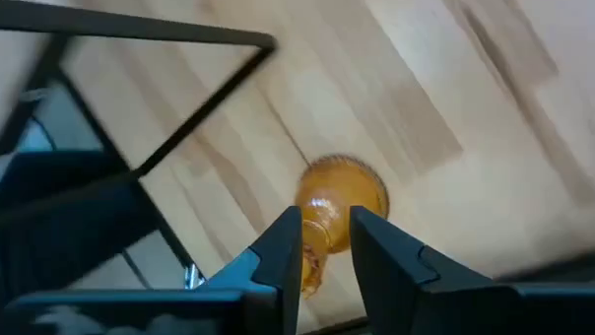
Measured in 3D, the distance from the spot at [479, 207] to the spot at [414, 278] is 16 centimetres.
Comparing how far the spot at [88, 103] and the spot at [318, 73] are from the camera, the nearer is the spot at [318, 73].
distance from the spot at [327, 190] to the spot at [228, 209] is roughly 12 centimetres
